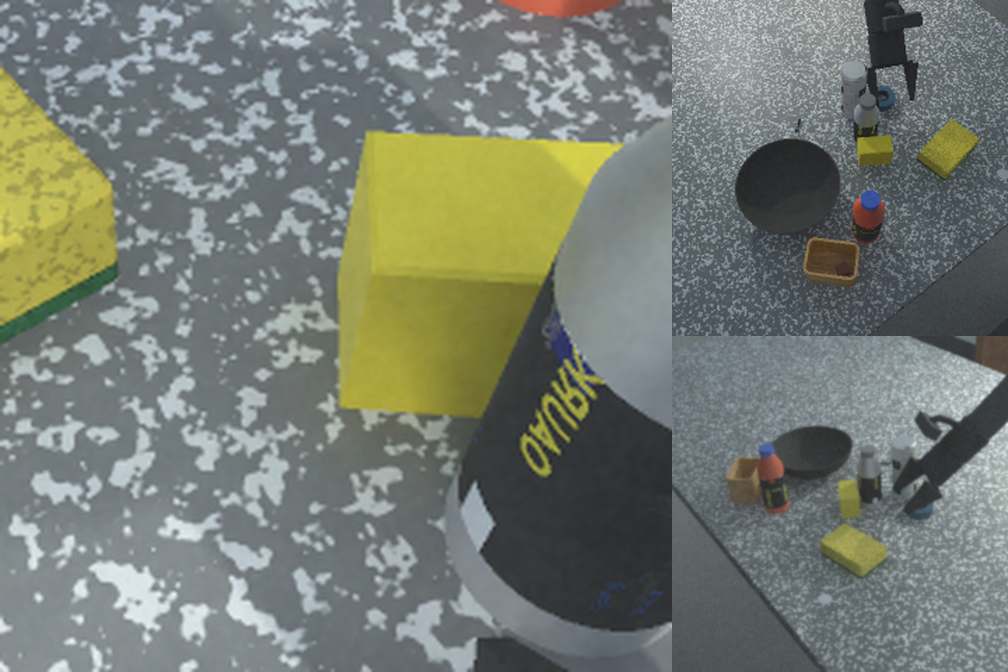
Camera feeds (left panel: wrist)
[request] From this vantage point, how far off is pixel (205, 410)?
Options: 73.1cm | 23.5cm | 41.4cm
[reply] 23.5cm
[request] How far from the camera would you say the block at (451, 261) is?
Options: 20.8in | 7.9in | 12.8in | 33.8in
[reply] 7.9in
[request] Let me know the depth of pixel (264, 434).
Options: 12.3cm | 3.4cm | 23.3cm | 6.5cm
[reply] 23.3cm
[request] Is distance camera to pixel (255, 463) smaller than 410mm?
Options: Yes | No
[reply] Yes
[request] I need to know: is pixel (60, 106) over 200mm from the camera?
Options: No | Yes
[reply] Yes
